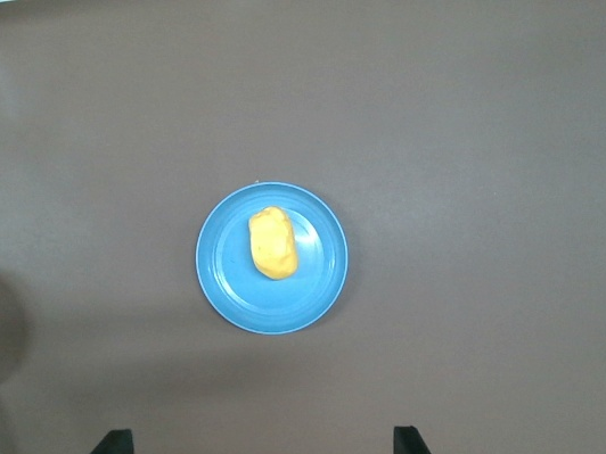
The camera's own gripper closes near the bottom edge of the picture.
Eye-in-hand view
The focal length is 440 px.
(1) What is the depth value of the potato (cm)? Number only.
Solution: 54.9
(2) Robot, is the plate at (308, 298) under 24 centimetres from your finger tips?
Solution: No.
